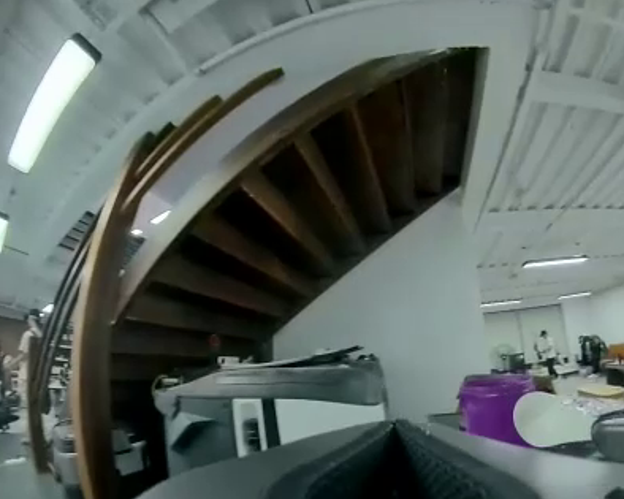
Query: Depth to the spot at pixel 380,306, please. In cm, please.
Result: 176.0 centimetres.
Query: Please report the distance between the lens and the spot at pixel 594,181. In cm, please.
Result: 138.5 centimetres.
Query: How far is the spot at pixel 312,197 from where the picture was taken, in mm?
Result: 1335 millimetres.
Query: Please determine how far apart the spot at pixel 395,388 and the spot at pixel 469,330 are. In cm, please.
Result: 75.3 centimetres.
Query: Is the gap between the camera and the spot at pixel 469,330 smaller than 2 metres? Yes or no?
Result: Yes.
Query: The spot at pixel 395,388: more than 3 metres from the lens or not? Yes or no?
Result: No.
